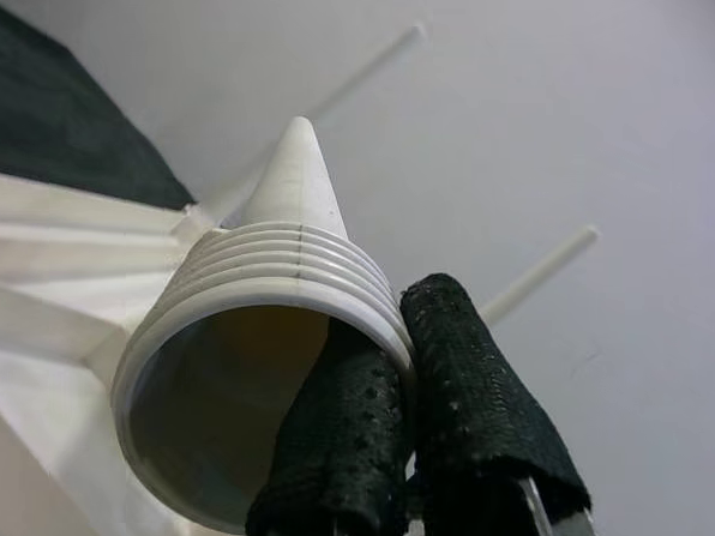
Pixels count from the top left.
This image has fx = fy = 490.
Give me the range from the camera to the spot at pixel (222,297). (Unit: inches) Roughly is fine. Roughly 3 in.
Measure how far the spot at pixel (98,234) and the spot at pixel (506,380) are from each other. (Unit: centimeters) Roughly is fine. Roughly 39 cm.
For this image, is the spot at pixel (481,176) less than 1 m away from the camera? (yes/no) yes
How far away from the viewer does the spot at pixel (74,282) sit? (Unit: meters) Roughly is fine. It's about 0.32 m away.
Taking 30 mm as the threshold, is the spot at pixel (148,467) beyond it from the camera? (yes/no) yes
